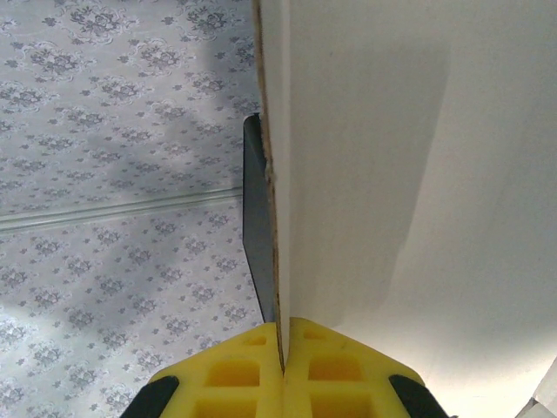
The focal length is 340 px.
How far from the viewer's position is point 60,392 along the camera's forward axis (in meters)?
0.665

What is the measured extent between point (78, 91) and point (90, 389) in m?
0.573

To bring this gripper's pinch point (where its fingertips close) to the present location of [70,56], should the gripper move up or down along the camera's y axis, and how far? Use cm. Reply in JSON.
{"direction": "up", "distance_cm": 23.1}

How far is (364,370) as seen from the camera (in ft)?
0.216

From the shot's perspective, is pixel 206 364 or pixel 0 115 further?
pixel 0 115

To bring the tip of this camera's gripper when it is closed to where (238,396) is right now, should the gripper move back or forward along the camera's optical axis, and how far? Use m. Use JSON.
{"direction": "back", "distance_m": 0.033}

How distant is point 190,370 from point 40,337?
824 millimetres

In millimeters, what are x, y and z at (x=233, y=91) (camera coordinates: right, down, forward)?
(-76, -193, 558)

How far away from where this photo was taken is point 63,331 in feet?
2.320

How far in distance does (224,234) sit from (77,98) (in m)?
0.446

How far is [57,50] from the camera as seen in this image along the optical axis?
0.418 m

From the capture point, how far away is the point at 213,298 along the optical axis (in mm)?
782

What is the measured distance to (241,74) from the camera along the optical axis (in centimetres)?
52.4

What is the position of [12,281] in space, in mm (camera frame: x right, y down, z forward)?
(-579, 157, 729)

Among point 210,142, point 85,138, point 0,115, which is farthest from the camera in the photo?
point 210,142

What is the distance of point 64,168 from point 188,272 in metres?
0.336

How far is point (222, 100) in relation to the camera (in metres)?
0.570

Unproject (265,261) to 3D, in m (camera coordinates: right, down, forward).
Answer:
(-0.019, 0.070, 0.457)

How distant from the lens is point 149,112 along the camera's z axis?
0.557 meters

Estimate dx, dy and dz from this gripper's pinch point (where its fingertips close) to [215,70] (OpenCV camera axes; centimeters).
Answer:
(-9.7, -24.3, 41.3)

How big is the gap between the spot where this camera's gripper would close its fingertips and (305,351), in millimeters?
21

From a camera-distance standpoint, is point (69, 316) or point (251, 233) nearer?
point (251, 233)

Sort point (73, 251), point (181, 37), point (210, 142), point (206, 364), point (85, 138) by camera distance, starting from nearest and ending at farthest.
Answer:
1. point (206, 364)
2. point (181, 37)
3. point (85, 138)
4. point (210, 142)
5. point (73, 251)

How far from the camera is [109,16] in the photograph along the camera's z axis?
1.287 feet

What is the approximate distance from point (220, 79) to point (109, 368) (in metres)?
0.614

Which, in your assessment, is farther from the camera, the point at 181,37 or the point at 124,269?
the point at 124,269

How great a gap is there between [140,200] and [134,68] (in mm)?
426
